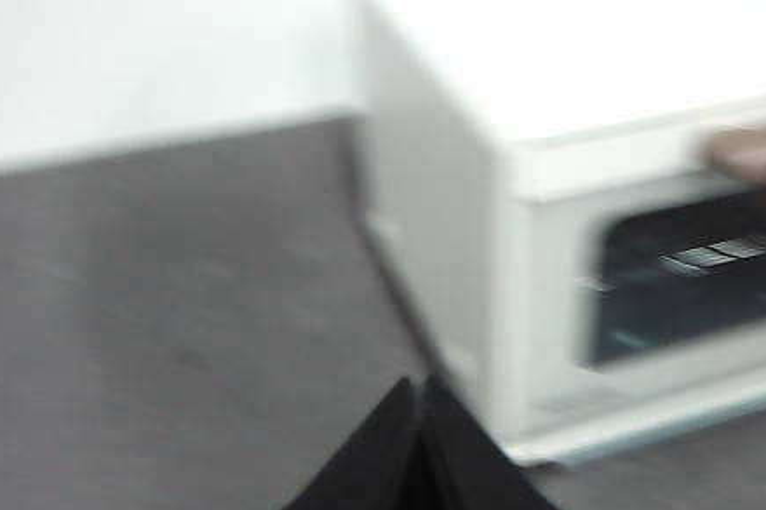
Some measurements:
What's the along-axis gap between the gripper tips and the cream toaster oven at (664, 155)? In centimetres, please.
approximately 19.4cm
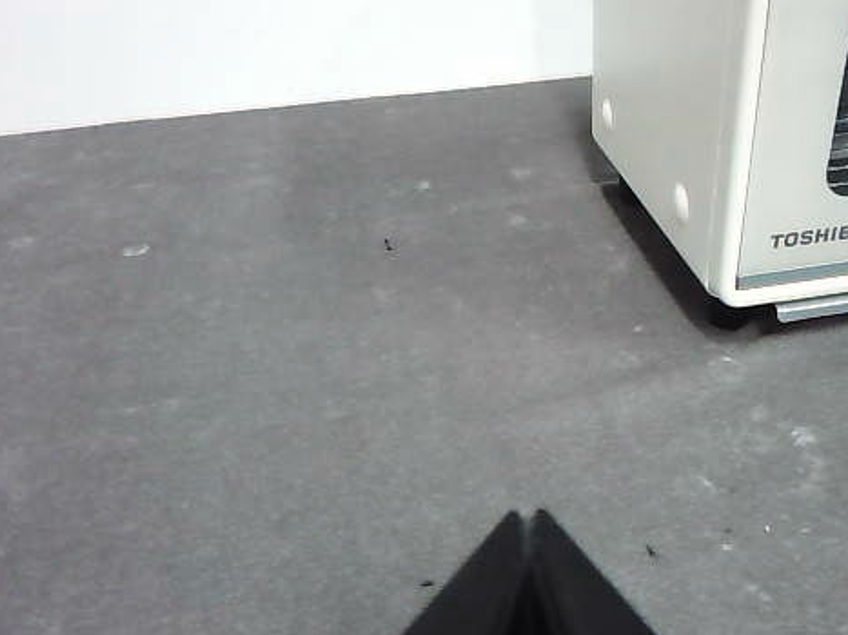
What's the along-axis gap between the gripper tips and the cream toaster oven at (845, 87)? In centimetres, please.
approximately 21.7cm
